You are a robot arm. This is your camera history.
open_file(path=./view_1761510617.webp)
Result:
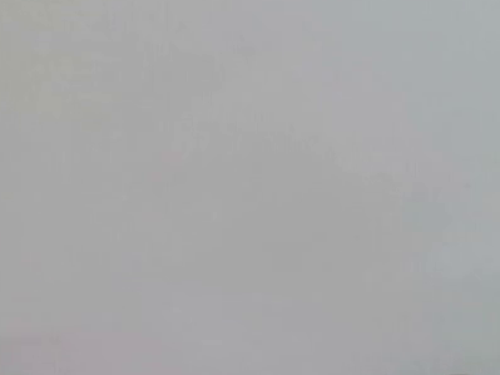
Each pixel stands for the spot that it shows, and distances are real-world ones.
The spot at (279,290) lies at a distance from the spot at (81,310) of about 31 cm.
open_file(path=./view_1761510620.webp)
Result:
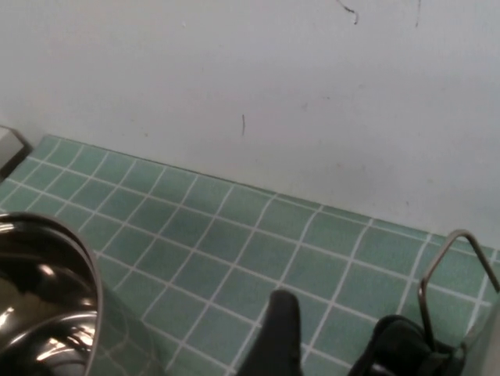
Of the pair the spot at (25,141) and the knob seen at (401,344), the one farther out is the spot at (25,141).
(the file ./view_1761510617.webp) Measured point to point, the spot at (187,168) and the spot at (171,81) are 8 cm apart.
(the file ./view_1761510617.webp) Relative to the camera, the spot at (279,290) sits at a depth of 69 cm.
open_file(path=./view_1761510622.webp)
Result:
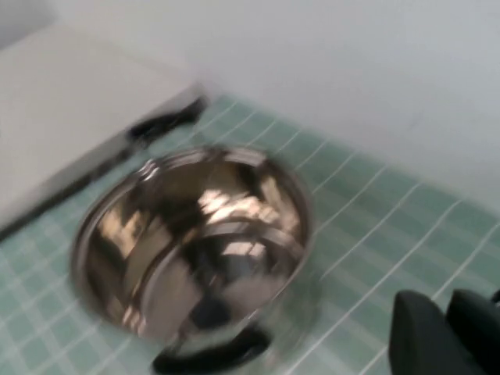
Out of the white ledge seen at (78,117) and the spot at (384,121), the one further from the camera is the white ledge seen at (78,117).
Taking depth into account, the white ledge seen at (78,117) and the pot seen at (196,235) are 44 cm apart.
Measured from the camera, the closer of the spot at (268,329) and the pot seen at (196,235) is the spot at (268,329).
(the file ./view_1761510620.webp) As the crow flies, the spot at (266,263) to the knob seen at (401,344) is 14 cm.
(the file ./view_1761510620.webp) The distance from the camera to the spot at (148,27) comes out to 38 cm.
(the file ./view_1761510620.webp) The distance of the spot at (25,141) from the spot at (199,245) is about 41 cm.
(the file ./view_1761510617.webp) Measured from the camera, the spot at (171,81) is 62 cm away.
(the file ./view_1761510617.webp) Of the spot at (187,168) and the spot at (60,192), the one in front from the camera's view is the spot at (187,168).
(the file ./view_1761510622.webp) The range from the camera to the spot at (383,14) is 46 cm.
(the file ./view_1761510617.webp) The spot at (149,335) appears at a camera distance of 85 cm.
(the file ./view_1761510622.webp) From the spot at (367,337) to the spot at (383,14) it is 31 cm.
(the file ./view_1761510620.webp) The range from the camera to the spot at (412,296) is 37 cm.
